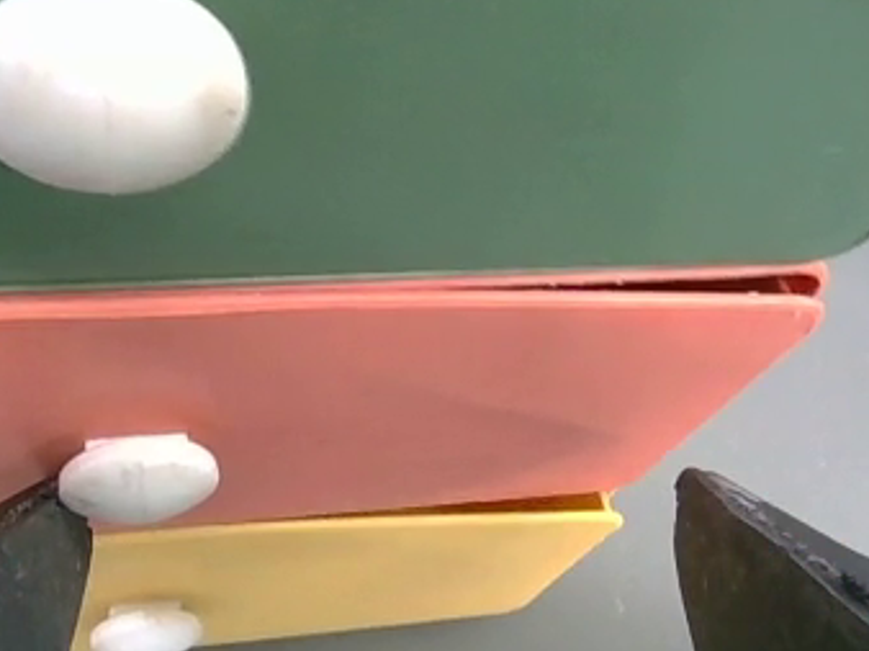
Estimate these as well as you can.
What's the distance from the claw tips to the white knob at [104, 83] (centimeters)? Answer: around 8.9 centimeters
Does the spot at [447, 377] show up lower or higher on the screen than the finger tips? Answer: higher
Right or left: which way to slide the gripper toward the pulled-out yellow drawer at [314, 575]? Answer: left
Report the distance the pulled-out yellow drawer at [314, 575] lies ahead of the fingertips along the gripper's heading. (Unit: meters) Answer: around 0.014 meters
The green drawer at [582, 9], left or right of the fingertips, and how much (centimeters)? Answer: right 1.6 centimeters
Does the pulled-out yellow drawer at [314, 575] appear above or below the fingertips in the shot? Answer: below
